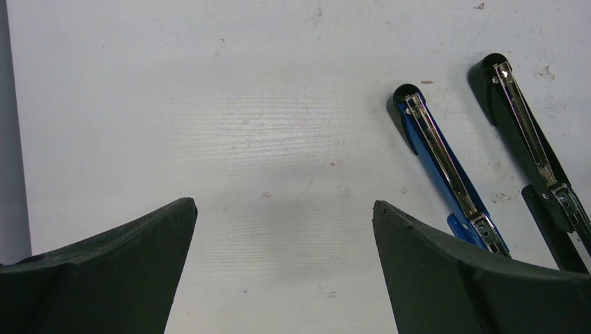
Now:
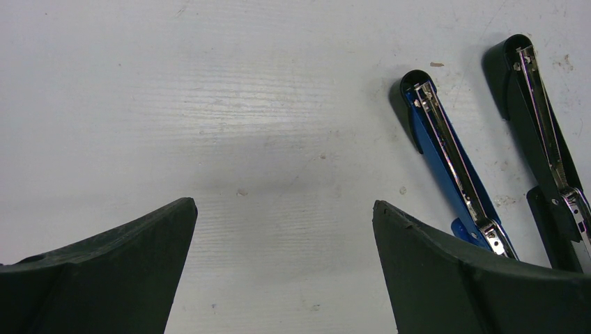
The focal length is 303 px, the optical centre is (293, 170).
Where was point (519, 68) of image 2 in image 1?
[497, 81]
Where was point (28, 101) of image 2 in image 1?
[106, 129]
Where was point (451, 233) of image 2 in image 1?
[449, 230]
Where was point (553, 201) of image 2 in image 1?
[544, 196]
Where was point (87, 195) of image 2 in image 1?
[146, 199]
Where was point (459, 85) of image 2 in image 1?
[448, 98]
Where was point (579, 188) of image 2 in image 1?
[567, 183]
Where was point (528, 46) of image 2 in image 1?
[503, 62]
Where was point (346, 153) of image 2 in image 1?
[352, 160]
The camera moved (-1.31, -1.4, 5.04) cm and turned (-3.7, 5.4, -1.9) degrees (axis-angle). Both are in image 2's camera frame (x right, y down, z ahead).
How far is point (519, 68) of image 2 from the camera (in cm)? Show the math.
Match in image 1: (497, 81)
Lens distortion: small
Corrected for the turn = (497, 81) rotated by (3.7, -5.4, 1.9) degrees = (464, 71)
Shift in x = 464 - 519 = -55 px
Pixels from centre = 464 - 293 = 171 px
Depth = (focal length × move right - pixels from centre × move ahead) / shift = (303 × (-1.31) - 171 × 5.04) / (-55) = (-396.93 - 861.84) / (-55) = -1258.77 / (-55) = 22.9 cm
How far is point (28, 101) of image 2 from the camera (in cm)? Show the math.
Match in image 1: (106, 129)
Lens distortion: small
Corrected for the turn = (106, 129) rotated by (3.7, -5.4, 1.9) degrees = (63, 98)
Shift in x = 63 - 28 = 35 px
Pixels from centre = 63 - 293 = -230 px
Depth = (focal length × move right - pixels from centre × move ahead) / shift = (303 × (-1.31) - (-230) × 5.04) / 35 = (-396.93 - (-1159.2)) / 35 = 762.27 / 35 = 21.8 cm
